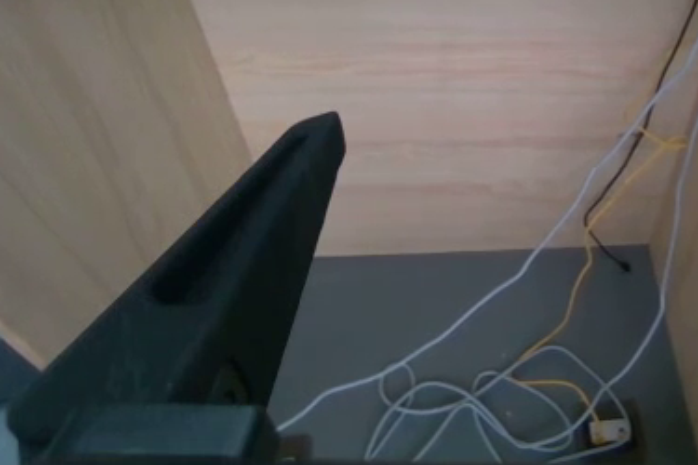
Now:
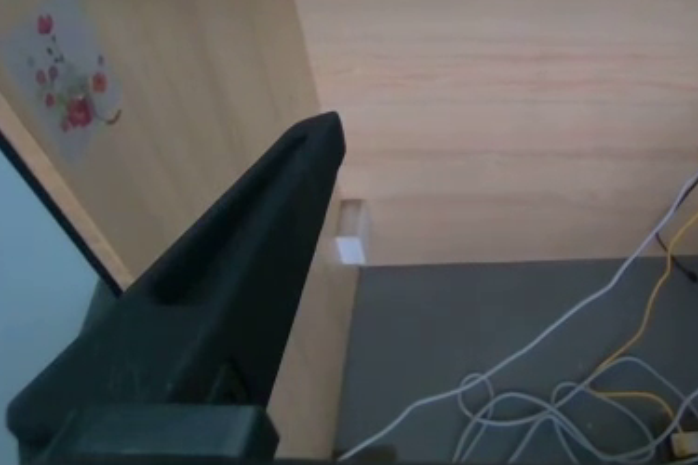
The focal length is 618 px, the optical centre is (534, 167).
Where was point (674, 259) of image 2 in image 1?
[603, 248]
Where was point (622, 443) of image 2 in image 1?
[539, 431]
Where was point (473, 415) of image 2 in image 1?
[392, 404]
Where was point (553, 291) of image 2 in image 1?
[482, 280]
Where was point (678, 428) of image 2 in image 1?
[593, 415]
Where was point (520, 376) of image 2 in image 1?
[437, 364]
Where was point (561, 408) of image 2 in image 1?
[480, 396]
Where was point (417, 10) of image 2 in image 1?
out of view
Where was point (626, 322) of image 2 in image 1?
[553, 311]
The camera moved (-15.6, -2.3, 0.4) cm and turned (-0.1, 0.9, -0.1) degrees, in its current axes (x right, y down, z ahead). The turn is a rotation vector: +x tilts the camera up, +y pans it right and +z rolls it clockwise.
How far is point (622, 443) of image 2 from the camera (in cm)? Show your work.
Match in image 1: (539, 431)
Lens distortion: small
Without the rotation = (539, 431) rotated by (0.1, -0.9, 0.1) degrees = (529, 430)
Parallax in x = 529 - 622 = -93 px
Pixels from centre = 529 - 534 = -5 px
Depth = (focal length * move right - pixels from centre * move ahead) / parallax = (618 * (-15.6) - (-5) * 0.4) / (-93) = (-9640.8 - (-2)) / (-93) = -9638.8 / (-93) = 103.6 cm
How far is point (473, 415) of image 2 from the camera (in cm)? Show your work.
Match in image 1: (392, 404)
Lens distortion: small
Without the rotation = (392, 404) rotated by (0.1, -0.9, 0.1) degrees = (381, 403)
Parallax in x = 381 - 473 = -92 px
Pixels from centre = 381 - 534 = -153 px
Depth = (focal length * move right - pixels from centre * move ahead) / parallax = (618 * (-15.6) - (-153) * 0.4) / (-92) = (-9640.8 - (-61.2)) / (-92) = -9579.6 / (-92) = 104.1 cm
